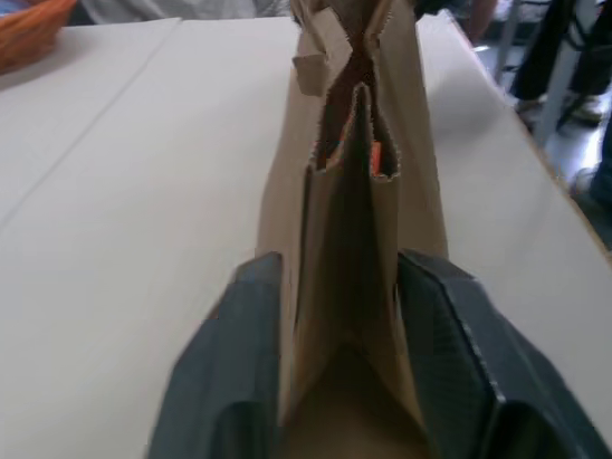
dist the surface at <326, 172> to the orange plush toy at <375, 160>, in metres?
0.013 m

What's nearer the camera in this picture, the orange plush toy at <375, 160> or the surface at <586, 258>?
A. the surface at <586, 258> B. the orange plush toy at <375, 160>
B. the orange plush toy at <375, 160>

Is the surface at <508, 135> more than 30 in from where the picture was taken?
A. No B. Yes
A. No

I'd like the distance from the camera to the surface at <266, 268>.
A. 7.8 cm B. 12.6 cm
A. 7.8 cm

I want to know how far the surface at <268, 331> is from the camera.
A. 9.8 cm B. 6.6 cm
B. 6.6 cm

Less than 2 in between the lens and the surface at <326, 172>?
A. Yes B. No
B. No

